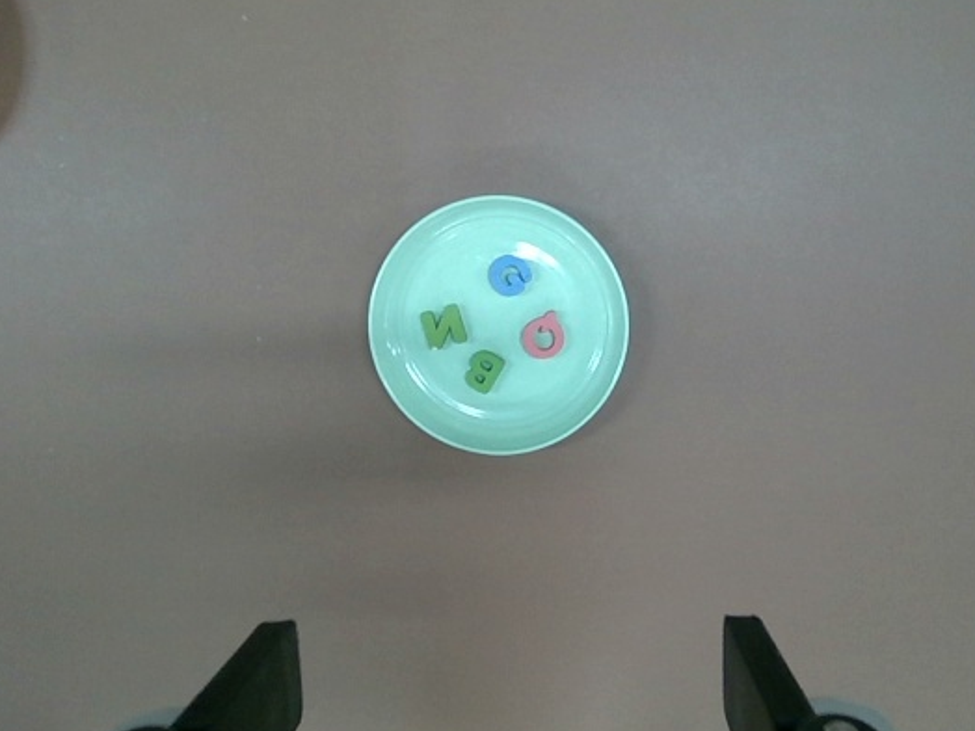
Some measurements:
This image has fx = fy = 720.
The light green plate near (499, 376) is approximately 7.8 in in width.
